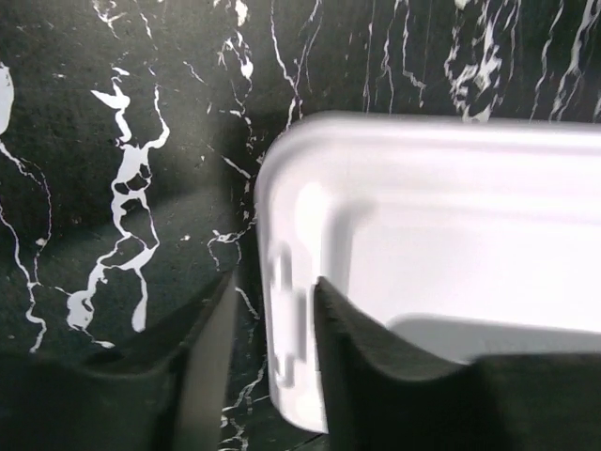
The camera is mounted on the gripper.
The distance from the camera to pixel x=153, y=243 is 18.4 centimetres.
The distance from the camera to pixel x=198, y=406 is 8.8 centimetres.
The distance from the camera to pixel x=290, y=189 is 14.4 centimetres.
